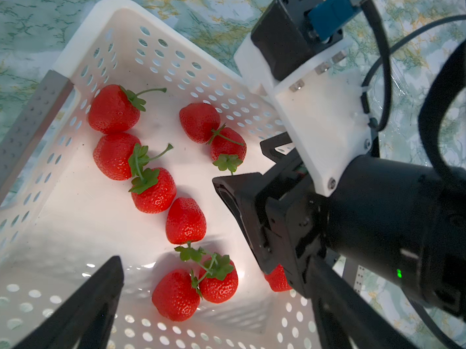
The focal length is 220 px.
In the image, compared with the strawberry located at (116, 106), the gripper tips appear lower.
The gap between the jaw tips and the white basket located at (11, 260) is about 19 cm.
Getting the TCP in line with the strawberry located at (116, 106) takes 8 cm to the left and 3 cm up.
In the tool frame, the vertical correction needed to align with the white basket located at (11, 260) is 7 cm down.
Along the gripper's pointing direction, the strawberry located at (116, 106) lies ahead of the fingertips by 12 cm.
